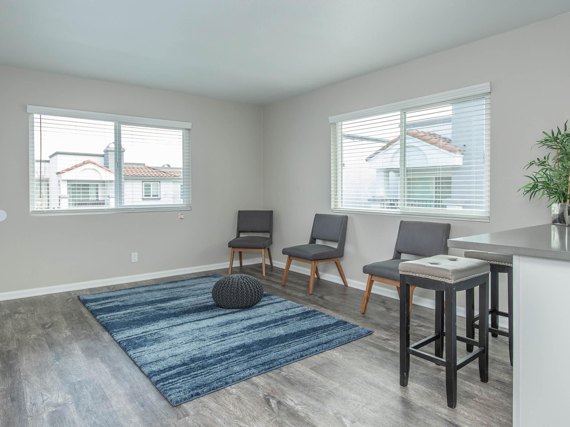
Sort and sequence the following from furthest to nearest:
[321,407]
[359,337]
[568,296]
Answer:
[359,337], [321,407], [568,296]

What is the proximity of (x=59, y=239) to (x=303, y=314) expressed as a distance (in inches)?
111

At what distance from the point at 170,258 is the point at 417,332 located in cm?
327

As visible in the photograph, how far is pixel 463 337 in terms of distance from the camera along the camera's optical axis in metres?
2.14

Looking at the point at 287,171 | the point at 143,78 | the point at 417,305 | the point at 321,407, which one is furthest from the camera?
the point at 287,171

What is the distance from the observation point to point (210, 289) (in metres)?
4.21

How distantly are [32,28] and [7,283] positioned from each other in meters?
2.50

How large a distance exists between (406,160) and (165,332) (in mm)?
2724

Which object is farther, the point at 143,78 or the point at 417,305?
the point at 143,78

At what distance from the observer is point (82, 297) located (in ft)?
12.9

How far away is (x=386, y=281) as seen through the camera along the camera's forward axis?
315cm

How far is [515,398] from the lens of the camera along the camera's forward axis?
1.49 meters

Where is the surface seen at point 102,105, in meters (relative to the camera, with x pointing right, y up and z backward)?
(-2.08, 1.24, -4.41)

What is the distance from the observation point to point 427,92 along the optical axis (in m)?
3.54

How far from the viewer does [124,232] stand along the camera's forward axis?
460cm

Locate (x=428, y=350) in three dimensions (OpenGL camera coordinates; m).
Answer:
(0.98, -0.93, -2.55)

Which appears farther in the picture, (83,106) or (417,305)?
(83,106)

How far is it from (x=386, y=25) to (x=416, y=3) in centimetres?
35

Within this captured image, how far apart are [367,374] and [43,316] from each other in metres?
2.83

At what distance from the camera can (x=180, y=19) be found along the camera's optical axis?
2804mm

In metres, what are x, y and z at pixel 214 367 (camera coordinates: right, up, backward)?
(-0.43, -0.94, -2.34)

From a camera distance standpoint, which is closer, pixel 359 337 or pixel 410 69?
pixel 359 337

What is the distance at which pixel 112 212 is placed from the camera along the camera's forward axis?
14.8 feet
